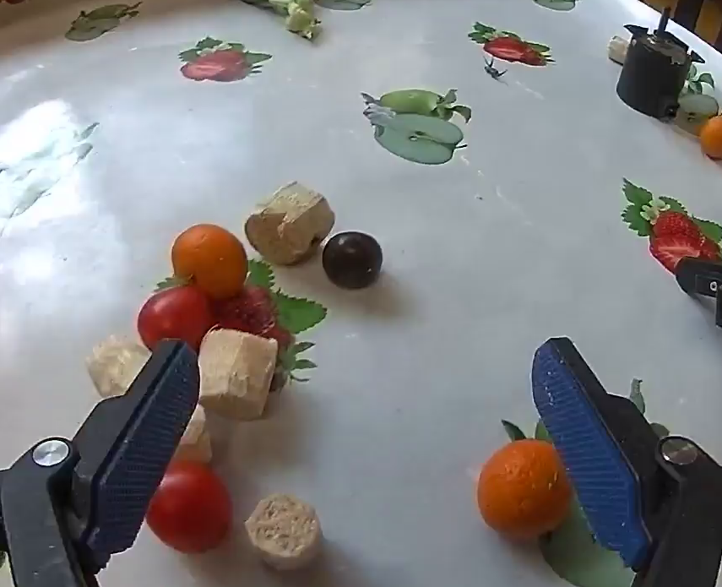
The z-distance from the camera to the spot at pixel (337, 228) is 28.4 cm.
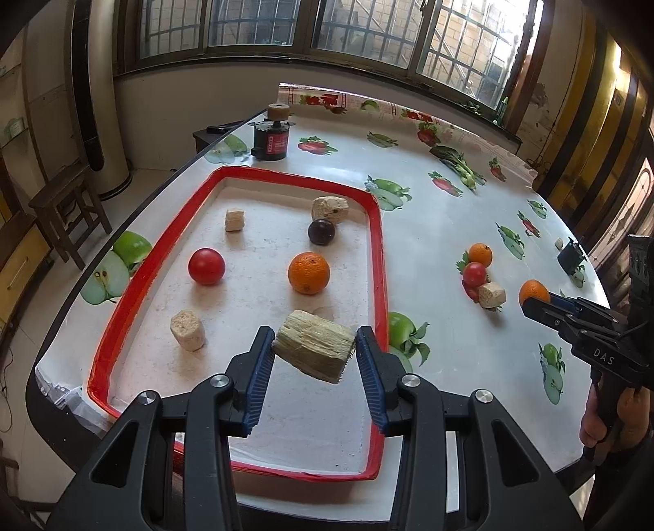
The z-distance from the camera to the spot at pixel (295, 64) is 102.3 cm.
